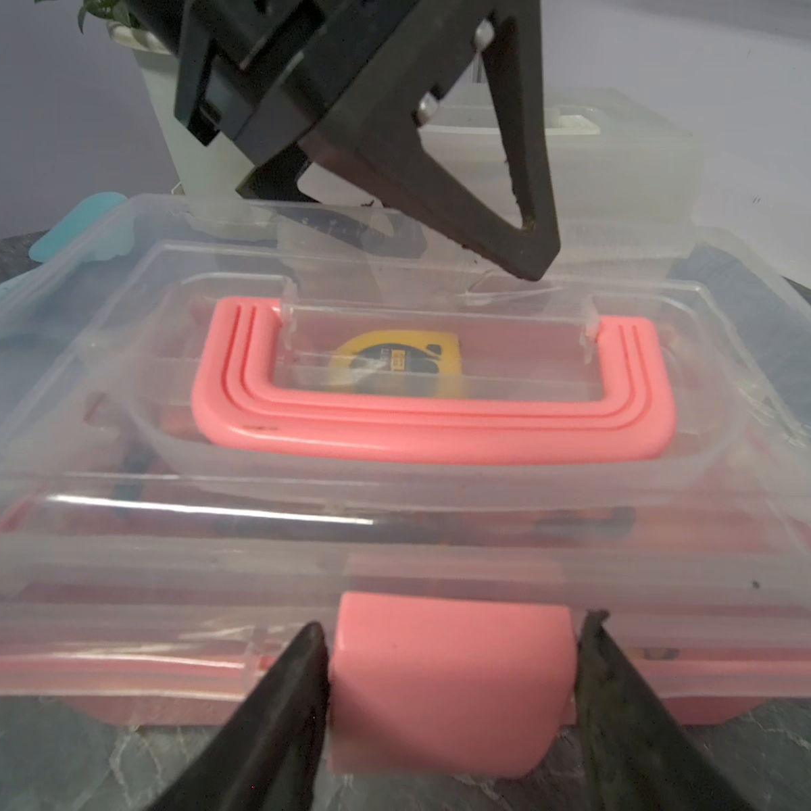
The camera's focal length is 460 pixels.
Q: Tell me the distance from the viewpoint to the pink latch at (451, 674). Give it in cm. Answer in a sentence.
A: The pink latch at (451, 674) is at a depth of 8.2 cm.
